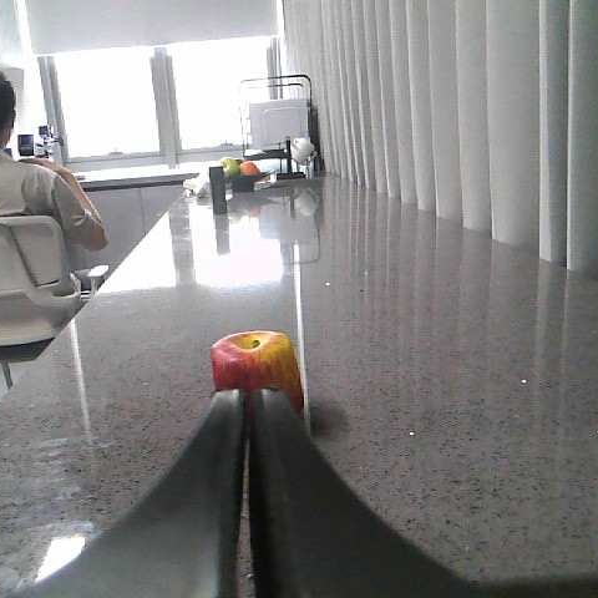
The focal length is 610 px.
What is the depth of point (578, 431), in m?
0.418
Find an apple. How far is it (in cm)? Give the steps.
Position in the image: (254, 360)
Edge pixels: (214, 378), (297, 369)
Apparent span = √((297 - 214)² + (378 - 369)²) = 83 px
Actual span ≈ 5.9 cm
Distance = focal length · actual span / apparent span = 610 · 5.9 / 83 = 43.4 cm
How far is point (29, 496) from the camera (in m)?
0.395
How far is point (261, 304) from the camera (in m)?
0.796
